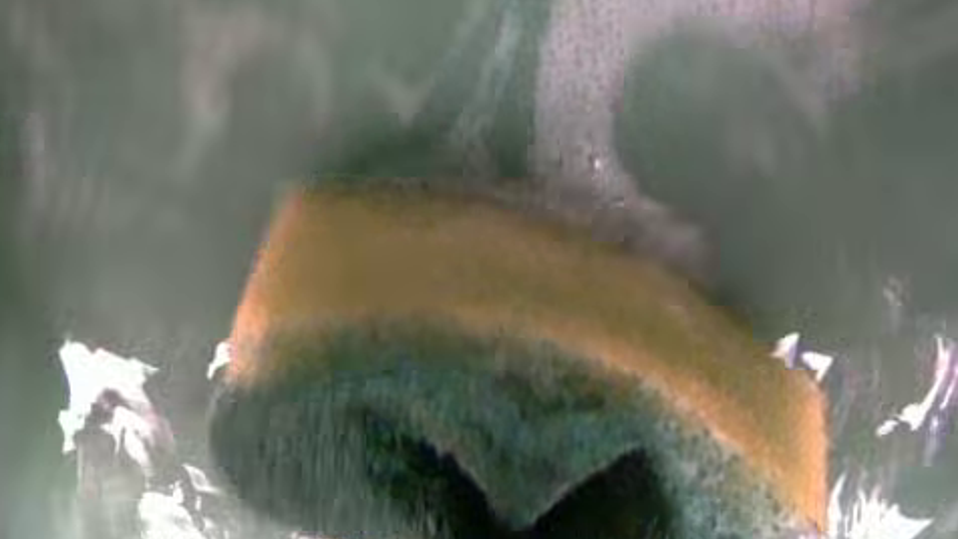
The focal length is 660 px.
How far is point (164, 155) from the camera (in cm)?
7.6
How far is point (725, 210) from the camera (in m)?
0.077
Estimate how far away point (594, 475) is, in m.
0.079
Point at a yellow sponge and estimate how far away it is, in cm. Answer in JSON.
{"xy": [516, 365], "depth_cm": 7.1}
